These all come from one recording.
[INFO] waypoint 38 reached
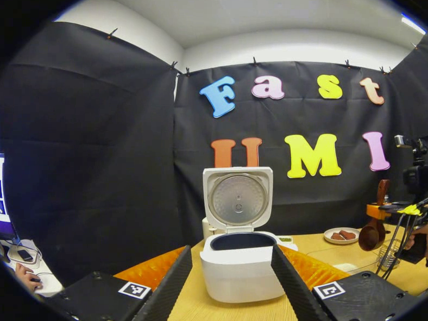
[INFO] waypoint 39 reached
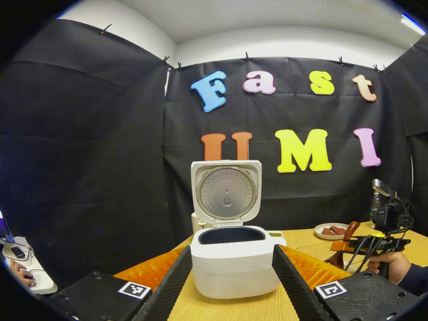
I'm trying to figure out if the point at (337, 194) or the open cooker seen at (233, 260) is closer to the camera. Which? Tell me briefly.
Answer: Going with the open cooker seen at (233, 260).
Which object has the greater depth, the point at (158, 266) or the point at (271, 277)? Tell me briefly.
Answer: The point at (271, 277) is the more distant one.
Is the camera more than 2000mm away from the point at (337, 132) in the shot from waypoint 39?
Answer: Nope.
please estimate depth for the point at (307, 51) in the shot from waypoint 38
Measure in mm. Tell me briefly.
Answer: About 1349mm from the camera.
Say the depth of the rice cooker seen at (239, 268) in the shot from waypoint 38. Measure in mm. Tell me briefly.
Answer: That's 271mm.
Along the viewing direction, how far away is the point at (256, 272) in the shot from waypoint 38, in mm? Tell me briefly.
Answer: Approximately 267mm.
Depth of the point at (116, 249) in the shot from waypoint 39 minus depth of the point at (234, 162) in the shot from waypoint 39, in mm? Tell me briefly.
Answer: About 159mm further away.
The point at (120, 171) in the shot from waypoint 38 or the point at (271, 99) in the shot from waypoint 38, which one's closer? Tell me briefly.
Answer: The point at (120, 171) in the shot from waypoint 38 is in front.
